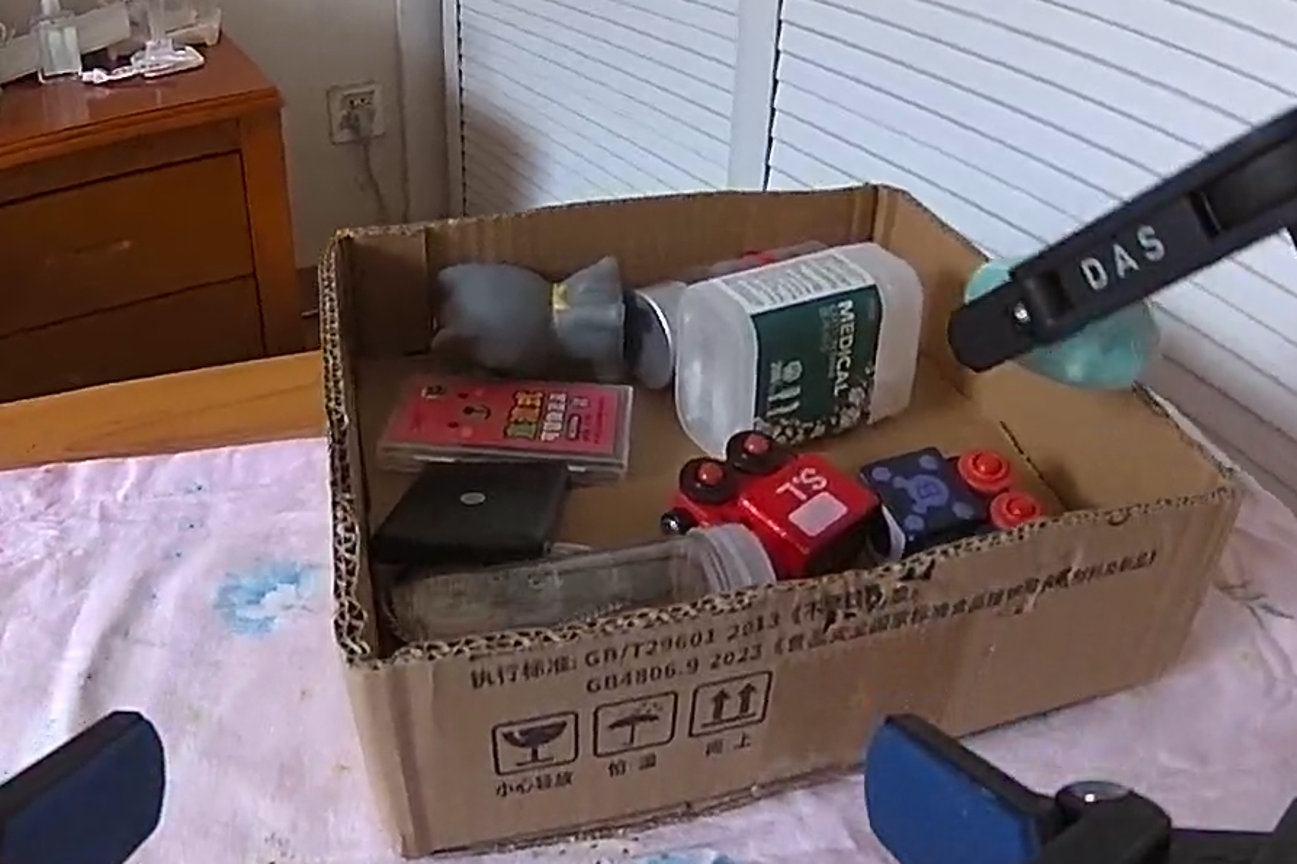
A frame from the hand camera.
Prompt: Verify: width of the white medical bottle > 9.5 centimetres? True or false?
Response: False.

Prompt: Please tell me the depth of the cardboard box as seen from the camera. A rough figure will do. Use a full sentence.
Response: The depth of the cardboard box is 25 centimetres.

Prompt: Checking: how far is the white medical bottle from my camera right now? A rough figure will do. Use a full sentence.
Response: In camera coordinates, the white medical bottle has a depth of 36 centimetres.

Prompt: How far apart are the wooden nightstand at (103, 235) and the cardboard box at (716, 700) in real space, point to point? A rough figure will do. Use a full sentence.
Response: As the crow flies, the wooden nightstand at (103, 235) to the cardboard box at (716, 700) is 99 centimetres.

